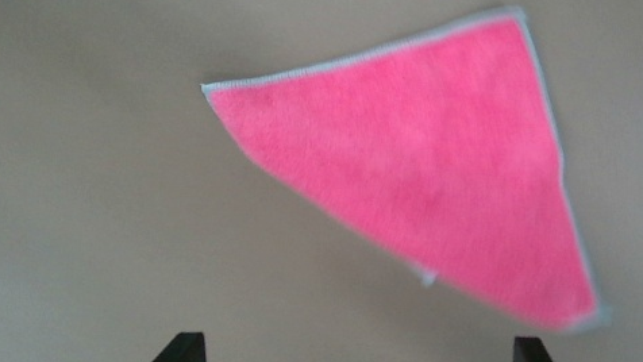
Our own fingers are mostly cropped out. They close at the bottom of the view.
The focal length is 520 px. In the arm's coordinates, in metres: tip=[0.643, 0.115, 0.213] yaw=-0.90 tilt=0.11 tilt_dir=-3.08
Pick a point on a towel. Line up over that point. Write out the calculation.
Towel: at (420, 139)
Where the gripper would land: (400, 177)
Gap right in the picture ≈ 0.014 m
Gap up in the picture ≈ 0.027 m
Picture right, in the arm's axes = (cos(yaw), sin(yaw)) = (cos(-0.90), sin(-0.90)) = (0.622, -0.783)
Picture up, in the arm's axes = (-sin(yaw), cos(yaw)) = (0.783, 0.622)
Move = gap right × picture right + gap up × picture up = 0.014 × (0.622, -0.783) + 0.027 × (0.783, 0.622) = (0.030, 0.006) m
Target = tip + move = (0.643, 0.115) + (0.030, 0.006) = (0.673, 0.121) m
Distance to move = √(0.030² + 0.006²) = 0.031 m
Lined up to begin with (within 0.02 m)? 0.031 ≥ 0.02, so no
